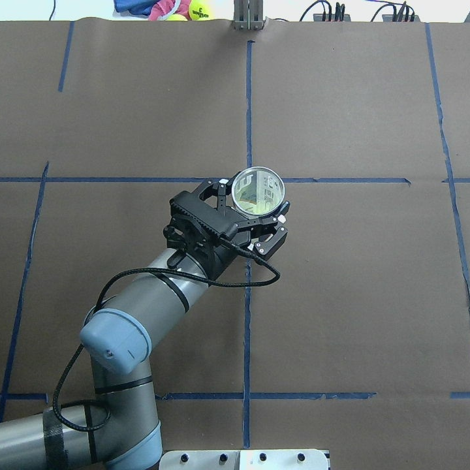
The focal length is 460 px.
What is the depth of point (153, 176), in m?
0.898
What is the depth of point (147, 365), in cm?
61.4
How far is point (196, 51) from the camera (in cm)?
101.2
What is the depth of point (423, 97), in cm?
97.2
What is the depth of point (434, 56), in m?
1.006
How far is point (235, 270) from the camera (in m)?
0.832
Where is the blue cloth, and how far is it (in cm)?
(137, 8), 117.0 cm
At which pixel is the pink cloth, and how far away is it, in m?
(160, 10), 1.161 m
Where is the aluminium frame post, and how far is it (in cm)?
(248, 14), 99.2 cm
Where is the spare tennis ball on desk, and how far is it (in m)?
(199, 11), 1.121 m
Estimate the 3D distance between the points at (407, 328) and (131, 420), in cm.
48.0
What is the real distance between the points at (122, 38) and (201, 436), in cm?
84.0
